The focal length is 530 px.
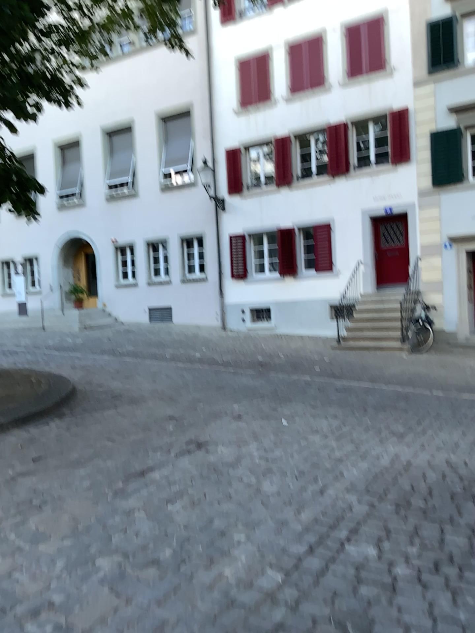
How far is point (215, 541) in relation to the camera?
2.85 metres

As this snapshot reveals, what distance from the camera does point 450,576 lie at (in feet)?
8.32

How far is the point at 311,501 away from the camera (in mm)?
3469

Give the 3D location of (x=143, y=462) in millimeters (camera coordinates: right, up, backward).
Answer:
(-735, -1208, -4168)

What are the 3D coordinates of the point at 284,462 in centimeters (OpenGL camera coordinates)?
(39, -124, -429)

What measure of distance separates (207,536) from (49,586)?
0.86 m

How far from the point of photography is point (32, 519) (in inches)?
122

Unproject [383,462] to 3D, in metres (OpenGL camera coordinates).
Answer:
(1.21, -1.26, -4.34)

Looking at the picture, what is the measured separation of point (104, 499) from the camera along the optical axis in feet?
11.2

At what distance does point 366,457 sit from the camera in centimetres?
447

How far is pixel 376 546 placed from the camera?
2.84 metres

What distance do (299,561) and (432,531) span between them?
2.94 feet

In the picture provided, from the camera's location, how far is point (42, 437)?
4.77 m

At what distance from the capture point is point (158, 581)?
2443 millimetres
